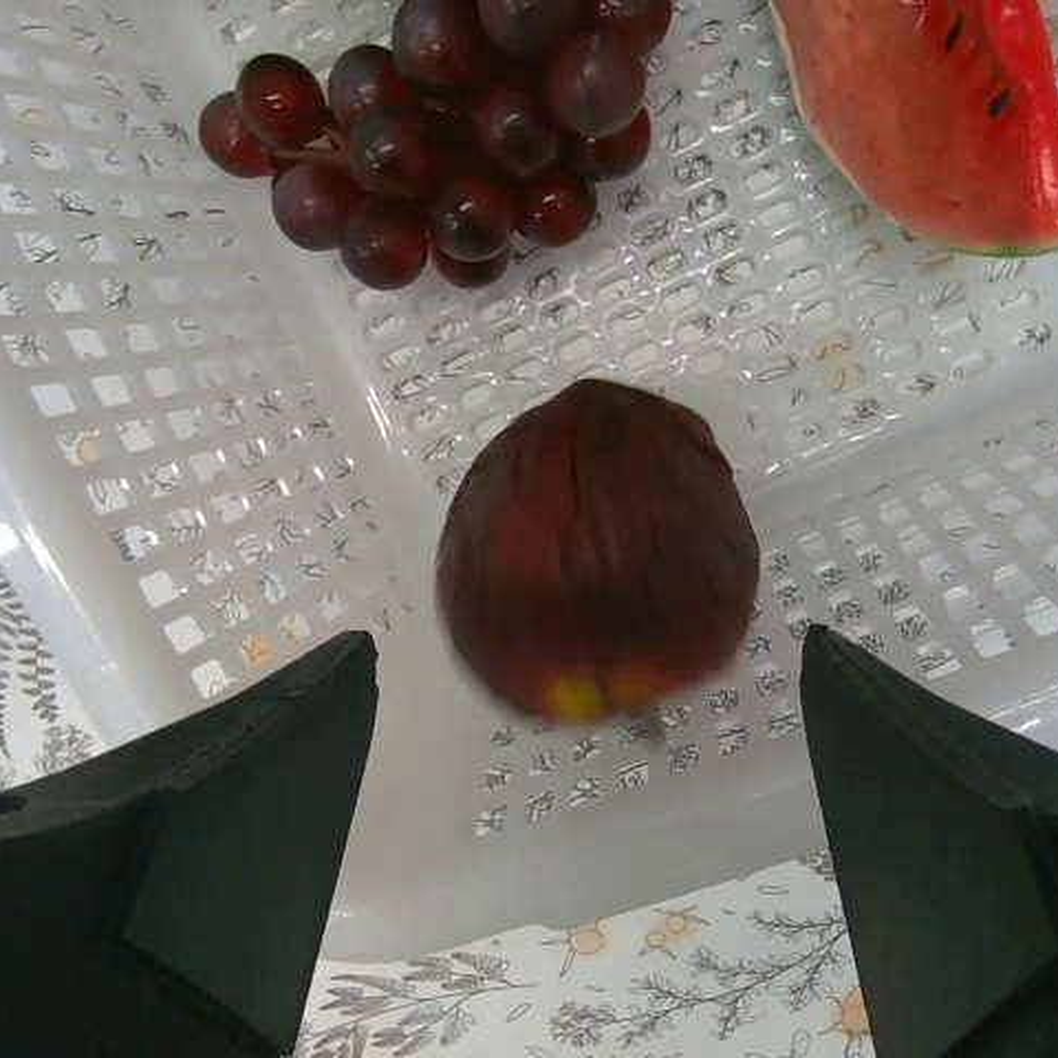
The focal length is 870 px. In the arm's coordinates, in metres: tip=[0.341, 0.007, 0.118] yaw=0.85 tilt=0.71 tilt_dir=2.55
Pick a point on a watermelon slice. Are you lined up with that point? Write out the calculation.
Watermelon slice: pixel (931, 98)
Going straight down, the gripper lands at: (631, 545)
Gap right in the image ~ 0.062 m
Gap up in the image ~ 0.100 m
Image right, in the arm's axes = (cos(yaw), sin(yaw)) = (cos(0.85), sin(0.85)) = (0.660, 0.751)
Image up, in the arm's axes = (-sin(yaw), cos(yaw)) = (-0.751, 0.660)
Move = gap right * image right + gap up * image up = 0.062 * (0.660, 0.751) + 0.100 * (-0.751, 0.660) = (-0.034, 0.113) m
Target = tip + move = (0.341, 0.007) + (-0.034, 0.113) = (0.307, 0.120) m
Distance to move = sqrt((-0.034)**2 + 0.113**2) = 0.118 m
Lined up (within 0.02 m)? 0.118 >= 0.02, so no
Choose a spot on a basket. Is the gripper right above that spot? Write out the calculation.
Basket: pixel (1015, 472)
Going straight down, the gripper lands at: (631, 545)
Gap right in the image ~ 0.092 m
Gap up in the image ~ 0.025 m
Image right, in the arm's axes = (cos(yaw), sin(yaw)) = (cos(0.85), sin(0.85)) = (0.660, 0.751)
Image up, in the arm's axes = (-sin(yaw), cos(yaw)) = (-0.751, 0.660)
Move = gap right * image right + gap up * image up = 0.092 * (0.660, 0.751) + 0.025 * (-0.751, 0.660) = (0.042, 0.086) m
Target = tip + move = (0.341, 0.007) + (0.042, 0.086) = (0.383, 0.093) m
Distance to move = sqrt(0.042**2 + 0.086**2) = 0.096 m
Lined up (within 0.02 m)? 0.096 >= 0.02, so no
